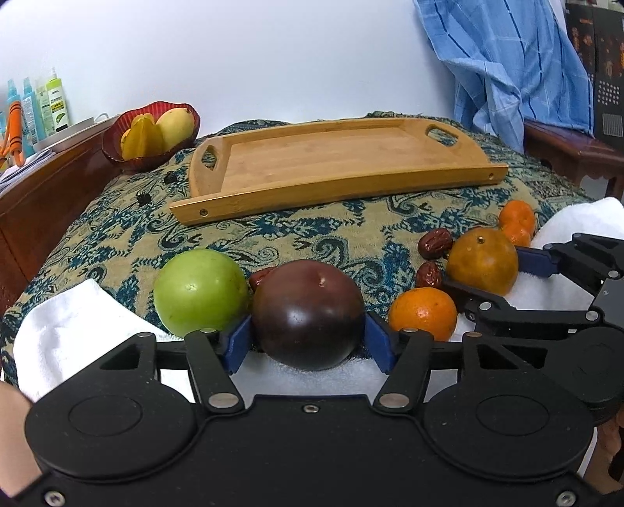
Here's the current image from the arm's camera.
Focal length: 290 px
Question: When handing tools across in bottom-to-top image order, which of the yellow mango @ (176,123) or the dark purple round plum @ (308,314) passes over first? Return JSON.
Answer: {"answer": "the dark purple round plum"}

Question: Which side should I shove the white towel @ (69,330) from, left or right, so it slides out of the frame across the closer side edge? Return JSON.
Answer: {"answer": "right"}

Question: Which would be the incorrect pick if the instruction was 'take the one on the right in this view', the yellow mango @ (176,123) or the dark purple round plum @ (308,314)? Return JSON.
Answer: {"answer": "the yellow mango"}

Question: Would it be accurate to say the yellow mango @ (176,123) is farther from the camera than the dark purple round plum @ (308,314)? Return JSON.
Answer: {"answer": "yes"}

Question: After a left-right flip of the image, is the dark purple round plum @ (308,314) to the left or right of the yellow mango @ (176,123)? Return JSON.
Answer: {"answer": "left"}

